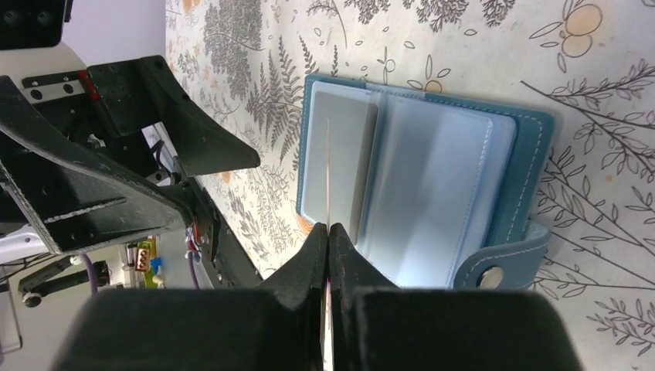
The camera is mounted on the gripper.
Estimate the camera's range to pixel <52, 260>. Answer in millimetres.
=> ~1202 mm.
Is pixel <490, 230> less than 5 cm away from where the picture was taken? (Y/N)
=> N.
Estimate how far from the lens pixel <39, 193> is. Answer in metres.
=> ~0.180 m.
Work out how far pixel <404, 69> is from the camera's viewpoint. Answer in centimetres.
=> ~17.2 cm.
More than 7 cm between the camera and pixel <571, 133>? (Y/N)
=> Y.
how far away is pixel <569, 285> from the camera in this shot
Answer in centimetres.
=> ~12.3 cm.
